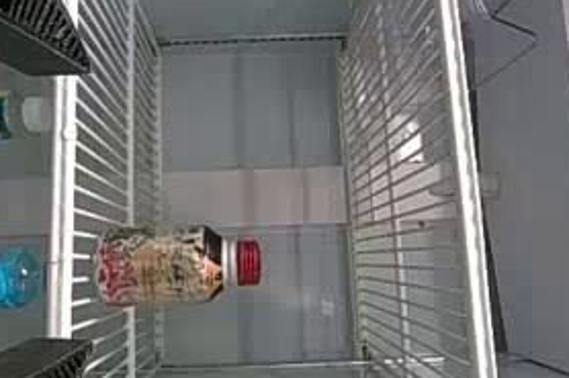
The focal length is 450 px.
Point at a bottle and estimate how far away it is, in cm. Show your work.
Location: (160, 266)
Endpoints: (95, 267), (260, 262)
Size in the image = √((260 - 95)² + (267 - 262)²) = 165 px
True size ≈ 13.0 cm
Distance = focal length · true size / size in the image = 450 · 13.0 / 165 = 35.5 cm
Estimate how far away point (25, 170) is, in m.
0.641
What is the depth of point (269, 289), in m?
0.631
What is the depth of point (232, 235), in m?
0.637
